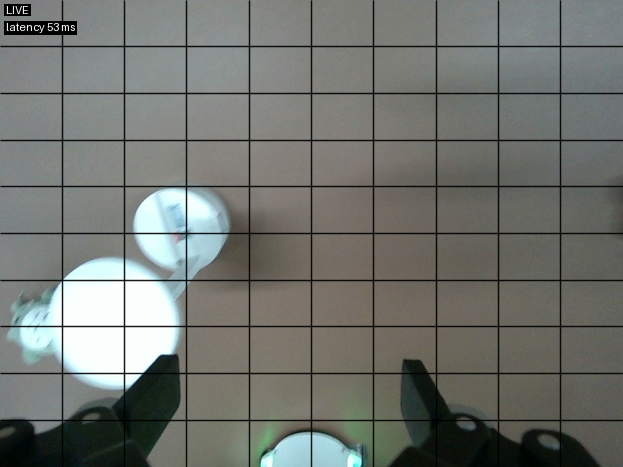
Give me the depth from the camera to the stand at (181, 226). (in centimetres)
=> The stand at (181, 226) lies at roughly 50.1 centimeters from the camera.
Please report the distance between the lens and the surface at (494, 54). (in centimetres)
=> From the viewpoint of this photo, the surface at (494, 54) is 43.0 centimeters away.
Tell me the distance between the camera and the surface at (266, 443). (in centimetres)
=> The estimated depth of the surface at (266, 443) from the camera is 70.8 centimeters.
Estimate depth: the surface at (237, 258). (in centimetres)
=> The range from the camera to the surface at (237, 258) is 54.9 centimeters.
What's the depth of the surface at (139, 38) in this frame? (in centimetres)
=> Relative to the camera, the surface at (139, 38) sits at a depth of 43.6 centimeters.
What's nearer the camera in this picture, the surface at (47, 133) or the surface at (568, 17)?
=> Looking at the surface at (47, 133) and the surface at (568, 17), what sits nearer the lens is the surface at (568, 17).
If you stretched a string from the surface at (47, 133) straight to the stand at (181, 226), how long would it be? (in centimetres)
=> The surface at (47, 133) and the stand at (181, 226) are 20.8 centimeters apart.
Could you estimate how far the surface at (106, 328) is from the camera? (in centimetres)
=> The surface at (106, 328) is at a depth of 33.2 centimeters.
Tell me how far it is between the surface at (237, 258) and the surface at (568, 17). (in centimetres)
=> A straight line from the surface at (237, 258) to the surface at (568, 17) would be 49.6 centimeters long.
